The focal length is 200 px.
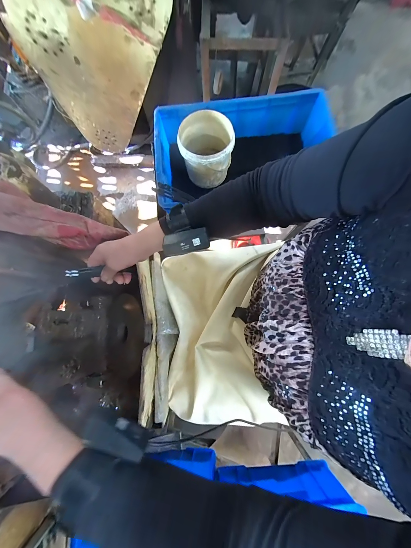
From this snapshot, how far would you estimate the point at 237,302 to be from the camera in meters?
0.468

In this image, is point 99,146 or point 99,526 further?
point 99,146

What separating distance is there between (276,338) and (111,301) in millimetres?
482

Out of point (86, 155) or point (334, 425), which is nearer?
point (334, 425)

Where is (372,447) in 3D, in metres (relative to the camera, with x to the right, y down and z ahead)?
(0.134, 0.139, 0.161)

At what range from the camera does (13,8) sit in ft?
2.202

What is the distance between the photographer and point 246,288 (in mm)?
461

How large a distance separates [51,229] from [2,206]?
0.253 ft

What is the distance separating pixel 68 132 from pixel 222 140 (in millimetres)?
1401

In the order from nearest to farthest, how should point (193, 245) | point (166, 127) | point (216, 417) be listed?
point (193, 245), point (216, 417), point (166, 127)

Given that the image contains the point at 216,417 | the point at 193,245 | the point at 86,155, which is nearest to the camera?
the point at 193,245

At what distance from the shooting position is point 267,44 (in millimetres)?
853

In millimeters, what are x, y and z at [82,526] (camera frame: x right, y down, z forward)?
(-112, 231, 183)

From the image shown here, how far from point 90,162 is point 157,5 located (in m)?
0.991

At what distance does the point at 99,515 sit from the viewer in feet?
0.614

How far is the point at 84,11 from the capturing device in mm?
674

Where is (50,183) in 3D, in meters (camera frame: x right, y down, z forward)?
(-1.088, -0.638, 1.407)

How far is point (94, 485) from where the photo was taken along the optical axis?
19.9 cm

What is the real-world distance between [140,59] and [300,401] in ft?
3.975

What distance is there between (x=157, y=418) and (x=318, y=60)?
2.393 metres

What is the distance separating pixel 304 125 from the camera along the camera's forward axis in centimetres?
69.3

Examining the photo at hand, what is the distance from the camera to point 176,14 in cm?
76.5
